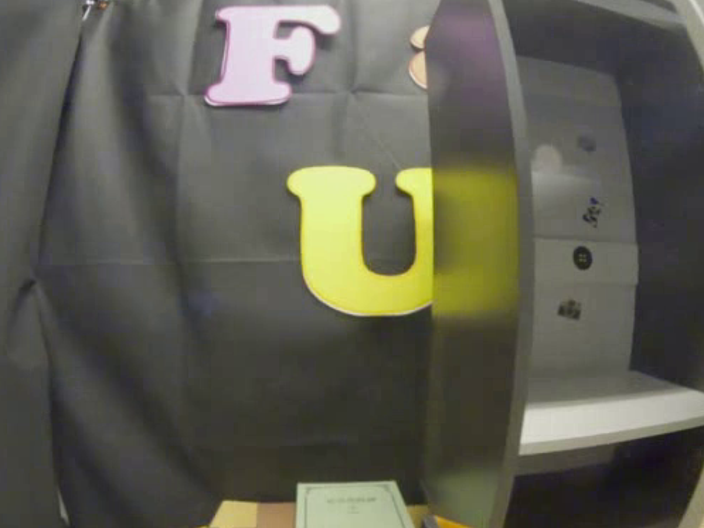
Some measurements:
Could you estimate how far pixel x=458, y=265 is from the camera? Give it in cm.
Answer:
Looking through the camera, pixel x=458, y=265 is about 58.2 centimetres away.
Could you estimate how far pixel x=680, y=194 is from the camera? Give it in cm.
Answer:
Looking through the camera, pixel x=680, y=194 is about 58.0 centimetres away.
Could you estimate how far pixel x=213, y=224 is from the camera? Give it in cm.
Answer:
Looking through the camera, pixel x=213, y=224 is about 84.5 centimetres away.
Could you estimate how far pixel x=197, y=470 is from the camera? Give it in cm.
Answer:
Looking through the camera, pixel x=197, y=470 is about 79.5 centimetres away.
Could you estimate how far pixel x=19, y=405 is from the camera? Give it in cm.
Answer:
Looking through the camera, pixel x=19, y=405 is about 61.4 centimetres away.
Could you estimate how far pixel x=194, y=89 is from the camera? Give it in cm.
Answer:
Looking through the camera, pixel x=194, y=89 is about 88.8 centimetres away.
